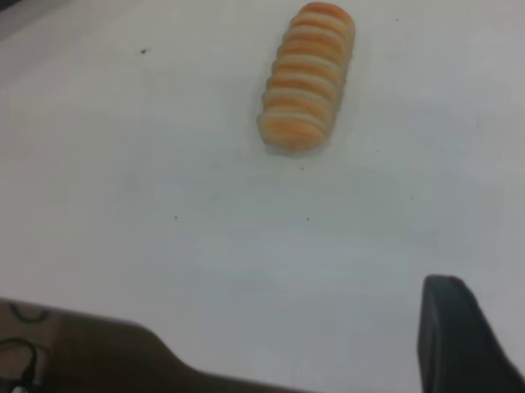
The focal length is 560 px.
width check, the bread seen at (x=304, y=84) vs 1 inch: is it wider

yes

